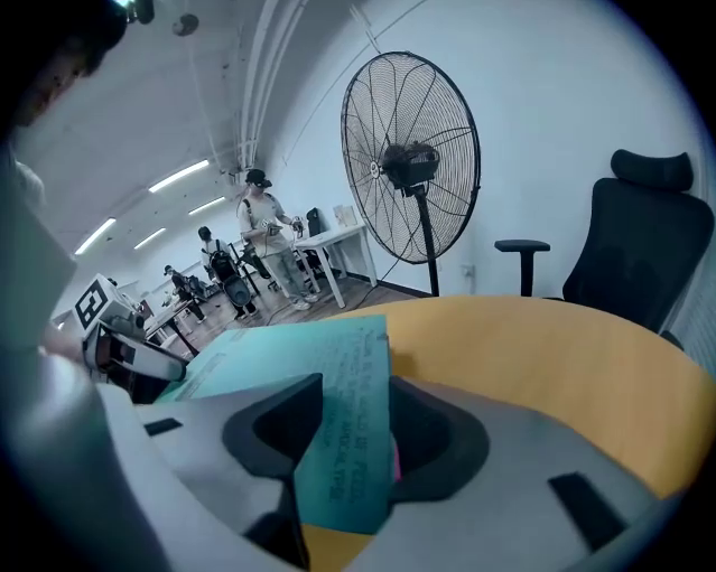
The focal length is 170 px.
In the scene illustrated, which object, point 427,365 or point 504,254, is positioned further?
point 504,254

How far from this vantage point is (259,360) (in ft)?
0.459

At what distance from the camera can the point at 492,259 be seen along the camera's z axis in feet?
2.781

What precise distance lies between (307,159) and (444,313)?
248.5 centimetres

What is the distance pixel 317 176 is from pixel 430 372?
2.362m

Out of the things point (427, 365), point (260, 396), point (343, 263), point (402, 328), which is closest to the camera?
point (260, 396)

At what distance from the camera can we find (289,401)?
0.073 meters

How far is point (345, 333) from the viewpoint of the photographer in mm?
144

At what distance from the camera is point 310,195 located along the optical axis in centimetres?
226.2

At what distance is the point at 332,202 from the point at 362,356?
2.140 m

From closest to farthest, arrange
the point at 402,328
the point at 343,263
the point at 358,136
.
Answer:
the point at 402,328 → the point at 358,136 → the point at 343,263

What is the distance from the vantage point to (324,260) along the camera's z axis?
158.6cm

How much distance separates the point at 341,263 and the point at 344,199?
1.003 metres

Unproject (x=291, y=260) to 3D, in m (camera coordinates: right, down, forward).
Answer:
(-0.779, -0.307, 1.912)

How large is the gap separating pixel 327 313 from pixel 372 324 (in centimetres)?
171.6

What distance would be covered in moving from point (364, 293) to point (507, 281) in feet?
4.520

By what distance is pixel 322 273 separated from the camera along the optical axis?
2771 millimetres

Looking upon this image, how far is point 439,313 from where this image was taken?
0.246 m

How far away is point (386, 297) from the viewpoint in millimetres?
1728

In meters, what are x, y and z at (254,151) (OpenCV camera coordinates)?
(-1.974, -2.604, 2.480)

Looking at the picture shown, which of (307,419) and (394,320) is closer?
(307,419)

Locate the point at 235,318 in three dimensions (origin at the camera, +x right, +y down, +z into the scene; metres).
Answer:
(-2.164, 0.560, 2.587)
